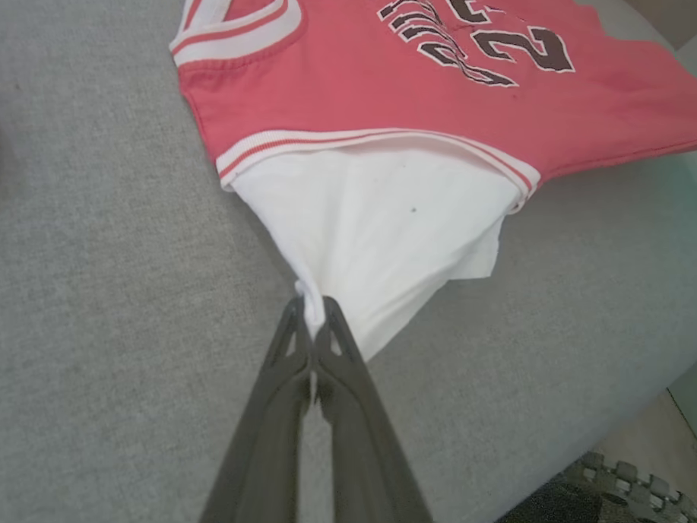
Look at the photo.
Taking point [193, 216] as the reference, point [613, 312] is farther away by 9.8 centimeters.
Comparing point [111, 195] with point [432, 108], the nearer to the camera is point [111, 195].
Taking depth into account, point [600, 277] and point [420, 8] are 22.1 centimeters apart.
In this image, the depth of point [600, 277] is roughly 26.1 centimeters.
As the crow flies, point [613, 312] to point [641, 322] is 3.3 centimeters.
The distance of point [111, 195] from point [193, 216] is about 3.5 centimeters.
